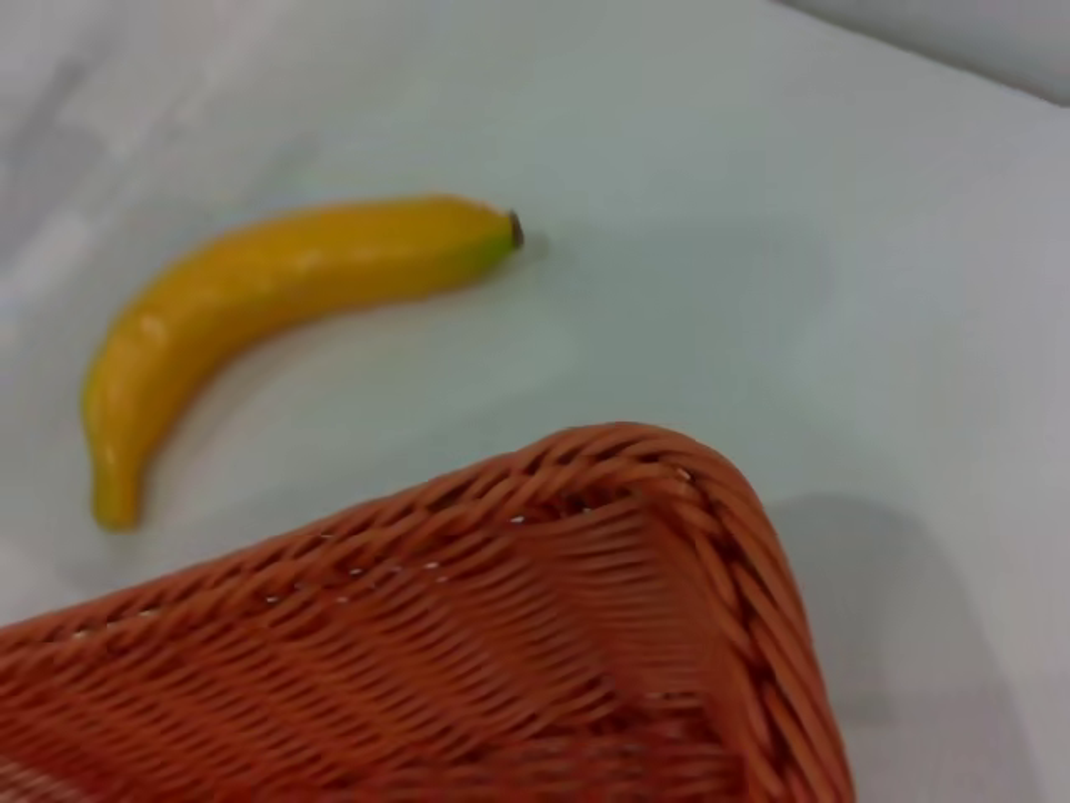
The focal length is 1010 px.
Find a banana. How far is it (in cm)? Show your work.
Location: (270, 301)
Opposite edges: (86, 442), (434, 196)
Size in the image = √((434 - 86)² + (442 - 196)²) = 426 px
Physical size ≈ 14.6 cm
Distance = focal length × physical size / size in the image = 1010 × 14.6 / 426 = 34.6 cm
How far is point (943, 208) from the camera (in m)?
0.34
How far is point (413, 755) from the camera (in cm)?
28.6
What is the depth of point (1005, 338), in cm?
31.3
